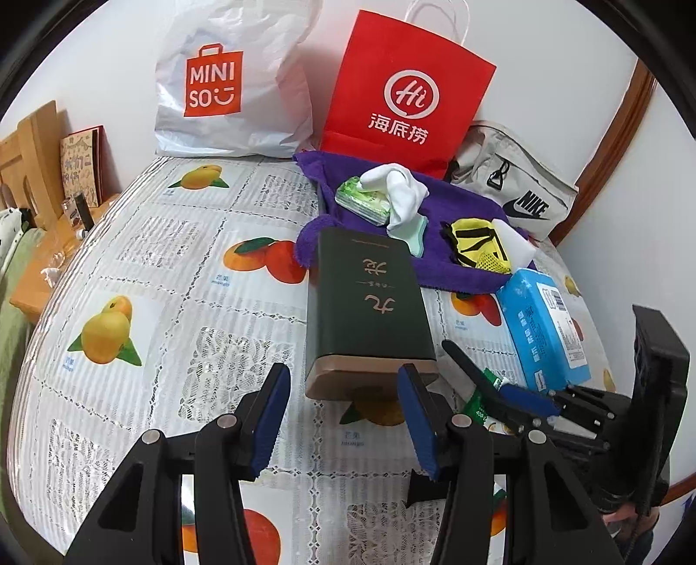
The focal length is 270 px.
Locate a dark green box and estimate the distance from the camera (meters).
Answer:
[368,304], 0.170 meters

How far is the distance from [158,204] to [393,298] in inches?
11.49

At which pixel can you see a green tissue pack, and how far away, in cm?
(363, 202), 30.5 cm

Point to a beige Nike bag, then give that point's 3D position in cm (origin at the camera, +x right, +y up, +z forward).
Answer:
[518, 191], at (33.9, 21.4, 40.6)

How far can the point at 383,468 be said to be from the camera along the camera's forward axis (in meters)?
0.17

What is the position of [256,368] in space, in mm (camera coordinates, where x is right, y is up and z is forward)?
(-64, -49, 187)

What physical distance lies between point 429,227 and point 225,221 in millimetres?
266

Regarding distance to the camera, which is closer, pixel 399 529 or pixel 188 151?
pixel 399 529

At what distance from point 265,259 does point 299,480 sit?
19.3 cm

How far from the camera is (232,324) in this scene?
201 millimetres

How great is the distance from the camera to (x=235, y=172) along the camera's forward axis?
317 millimetres

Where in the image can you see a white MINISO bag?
[231,83]

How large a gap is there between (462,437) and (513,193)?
0.52 metres

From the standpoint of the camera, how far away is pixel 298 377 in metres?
0.19

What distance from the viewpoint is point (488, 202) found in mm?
419

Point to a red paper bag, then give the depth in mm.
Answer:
(405,96), 307 mm

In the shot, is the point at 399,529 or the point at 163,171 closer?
the point at 399,529

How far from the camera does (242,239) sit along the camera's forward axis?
9.97 inches

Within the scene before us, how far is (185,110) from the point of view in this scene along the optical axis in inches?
9.57

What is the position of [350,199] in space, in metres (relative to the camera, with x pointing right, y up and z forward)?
(0.009, 0.124, 0.307)

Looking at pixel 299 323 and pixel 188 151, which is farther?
pixel 188 151

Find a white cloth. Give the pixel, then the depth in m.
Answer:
(396, 187), 0.253 m

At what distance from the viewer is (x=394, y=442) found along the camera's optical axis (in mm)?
181
